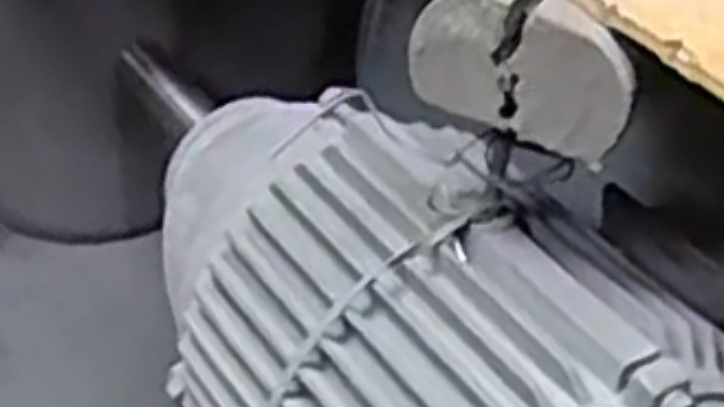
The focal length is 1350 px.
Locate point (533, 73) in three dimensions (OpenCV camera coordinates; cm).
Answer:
(6.6, -5.0, 52.1)

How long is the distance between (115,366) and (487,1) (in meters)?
1.103

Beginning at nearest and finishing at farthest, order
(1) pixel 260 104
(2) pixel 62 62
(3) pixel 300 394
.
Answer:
(3) pixel 300 394 < (1) pixel 260 104 < (2) pixel 62 62

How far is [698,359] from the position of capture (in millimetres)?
553

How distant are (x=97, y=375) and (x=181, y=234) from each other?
84.9cm

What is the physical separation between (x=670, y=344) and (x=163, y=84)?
45.6 cm

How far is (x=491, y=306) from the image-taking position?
59.6cm

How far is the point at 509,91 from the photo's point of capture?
1.732 ft

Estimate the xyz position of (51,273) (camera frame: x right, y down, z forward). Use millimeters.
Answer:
(-377, 86, 1653)

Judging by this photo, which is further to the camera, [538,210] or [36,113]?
[36,113]

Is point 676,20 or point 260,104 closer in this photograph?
point 676,20

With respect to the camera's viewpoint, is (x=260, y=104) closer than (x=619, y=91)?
No

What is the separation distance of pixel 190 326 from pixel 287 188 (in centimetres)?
8.2

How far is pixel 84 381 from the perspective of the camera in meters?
1.533

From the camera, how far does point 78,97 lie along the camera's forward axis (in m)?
0.927

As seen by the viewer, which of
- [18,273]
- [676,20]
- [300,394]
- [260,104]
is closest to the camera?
[676,20]

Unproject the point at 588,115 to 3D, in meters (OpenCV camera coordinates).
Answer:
(0.086, -0.034, 0.514)

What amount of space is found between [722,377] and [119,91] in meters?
0.488

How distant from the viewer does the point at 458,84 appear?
0.535 metres

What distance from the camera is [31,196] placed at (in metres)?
0.953

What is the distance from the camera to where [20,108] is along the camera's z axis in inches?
36.29

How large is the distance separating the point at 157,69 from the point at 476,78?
0.415 metres

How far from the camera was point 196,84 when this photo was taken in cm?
97.1
